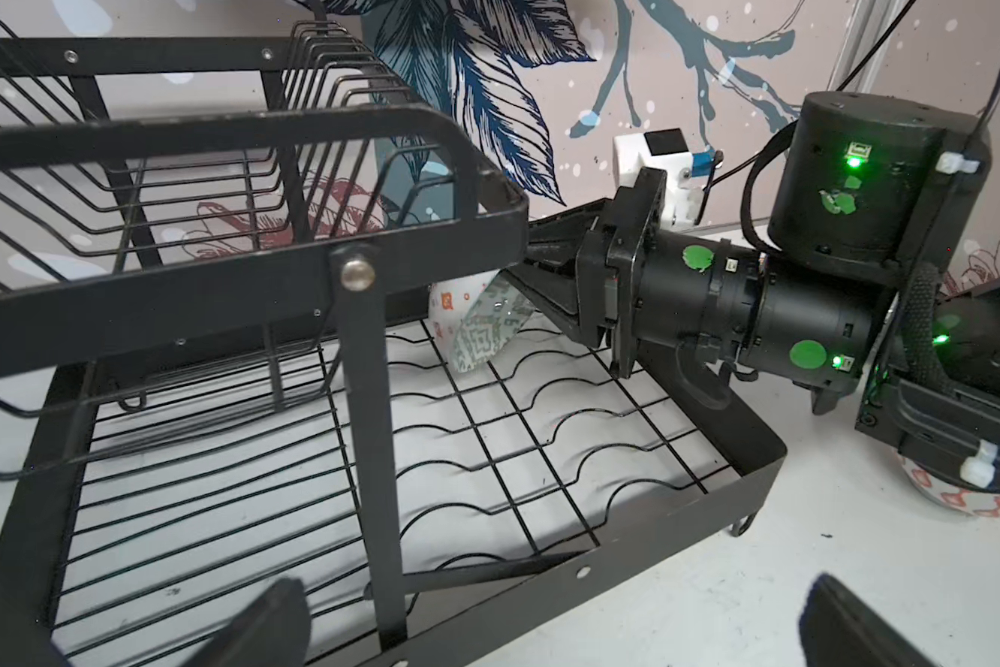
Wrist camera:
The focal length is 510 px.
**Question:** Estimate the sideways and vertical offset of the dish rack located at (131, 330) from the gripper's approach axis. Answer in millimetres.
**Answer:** left by 89 millimeters / up by 35 millimeters

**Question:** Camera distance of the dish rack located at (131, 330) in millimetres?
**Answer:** 108 millimeters

